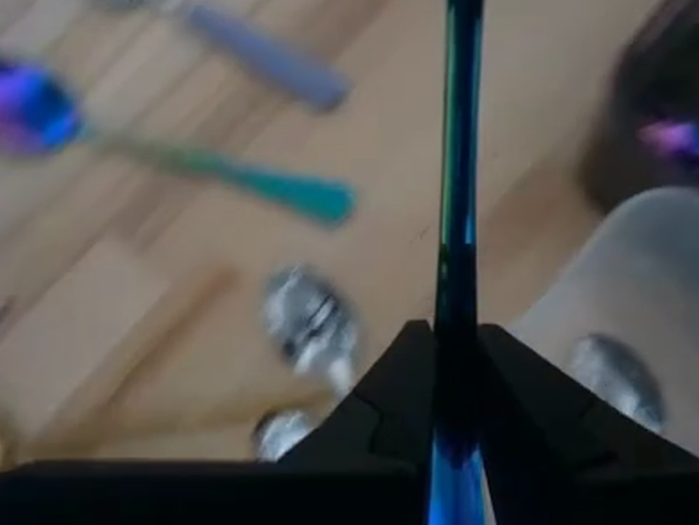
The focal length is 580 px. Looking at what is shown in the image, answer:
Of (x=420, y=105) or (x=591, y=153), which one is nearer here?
(x=591, y=153)

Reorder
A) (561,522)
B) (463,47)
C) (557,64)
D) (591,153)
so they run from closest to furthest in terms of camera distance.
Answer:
(561,522)
(463,47)
(591,153)
(557,64)

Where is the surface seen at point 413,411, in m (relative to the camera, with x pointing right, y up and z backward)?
(0.008, -0.018, -0.070)

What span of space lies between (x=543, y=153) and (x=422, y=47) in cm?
8.2

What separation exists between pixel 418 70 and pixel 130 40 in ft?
0.48

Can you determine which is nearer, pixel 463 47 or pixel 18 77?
pixel 463 47

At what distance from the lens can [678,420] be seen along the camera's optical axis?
0.24m

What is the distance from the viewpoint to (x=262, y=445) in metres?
0.25

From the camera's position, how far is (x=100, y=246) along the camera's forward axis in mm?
280

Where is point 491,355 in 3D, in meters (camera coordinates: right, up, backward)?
(0.022, -0.015, -0.089)

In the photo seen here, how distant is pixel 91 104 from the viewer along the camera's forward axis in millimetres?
296

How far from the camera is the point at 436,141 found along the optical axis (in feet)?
0.90

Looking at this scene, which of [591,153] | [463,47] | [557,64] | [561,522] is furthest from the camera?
[557,64]

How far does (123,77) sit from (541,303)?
0.761 feet

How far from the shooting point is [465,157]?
0.311ft

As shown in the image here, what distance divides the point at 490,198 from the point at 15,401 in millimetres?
232

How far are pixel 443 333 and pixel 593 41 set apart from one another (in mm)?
243

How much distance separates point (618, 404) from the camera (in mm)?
239

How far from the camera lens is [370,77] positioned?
28.6cm

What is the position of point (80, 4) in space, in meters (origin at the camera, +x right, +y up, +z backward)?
(-0.137, 0.133, -0.309)

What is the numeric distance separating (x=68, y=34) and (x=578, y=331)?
29.1 cm

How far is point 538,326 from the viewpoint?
25.1cm

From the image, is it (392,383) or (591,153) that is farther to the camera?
(591,153)
